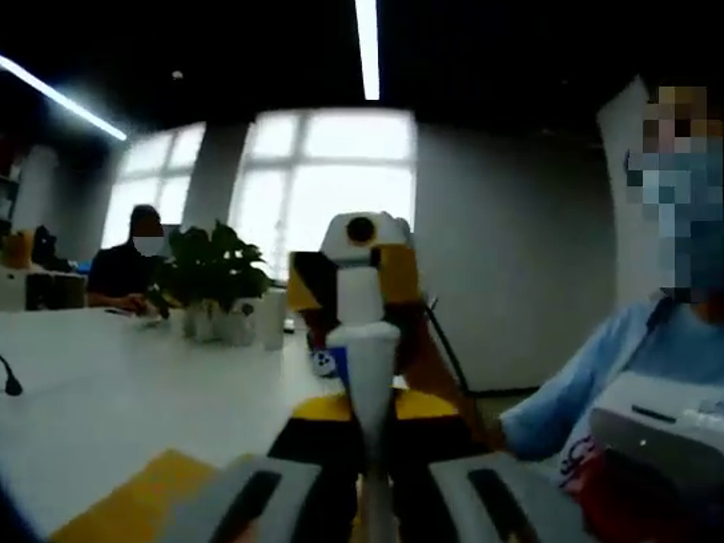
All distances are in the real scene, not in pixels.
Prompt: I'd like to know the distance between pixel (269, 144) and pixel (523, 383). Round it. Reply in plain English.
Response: That's roughly 3.5 metres.

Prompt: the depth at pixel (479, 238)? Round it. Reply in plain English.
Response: The depth is 2.3 metres.

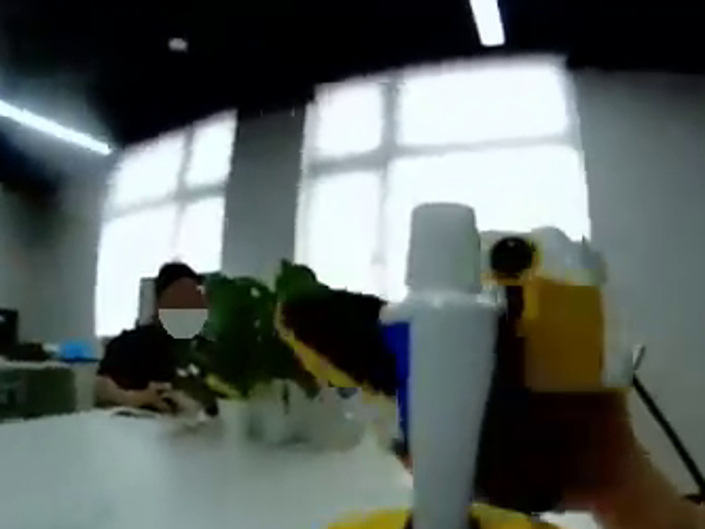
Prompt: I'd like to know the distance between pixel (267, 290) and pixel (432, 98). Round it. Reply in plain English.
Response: That's roughly 2.2 metres.

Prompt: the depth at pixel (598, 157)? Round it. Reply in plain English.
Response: The depth is 2.1 metres.

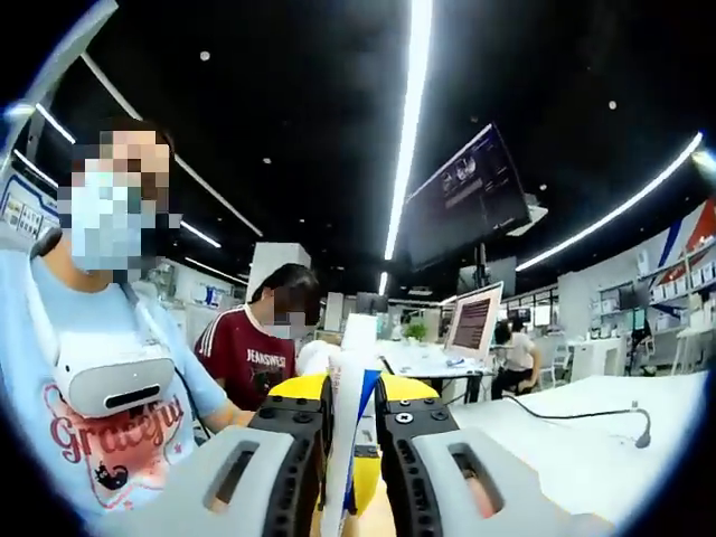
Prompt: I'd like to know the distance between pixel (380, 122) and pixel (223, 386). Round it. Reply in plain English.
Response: That's roughly 2.4 metres.

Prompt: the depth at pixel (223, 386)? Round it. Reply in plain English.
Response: The depth is 0.5 metres.

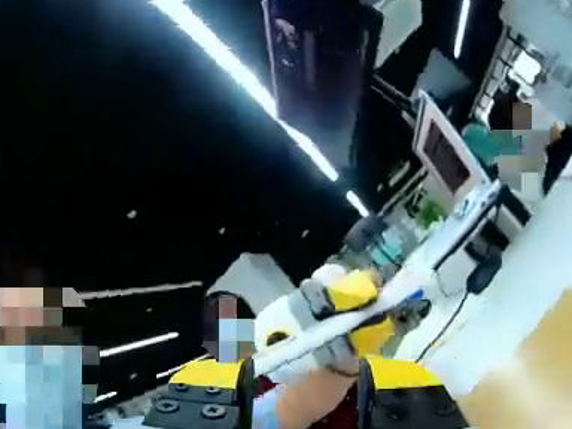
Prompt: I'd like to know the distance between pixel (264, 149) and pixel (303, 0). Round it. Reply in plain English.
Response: That's roughly 3.0 metres.

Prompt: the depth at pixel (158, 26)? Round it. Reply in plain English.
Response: The depth is 1.7 metres.

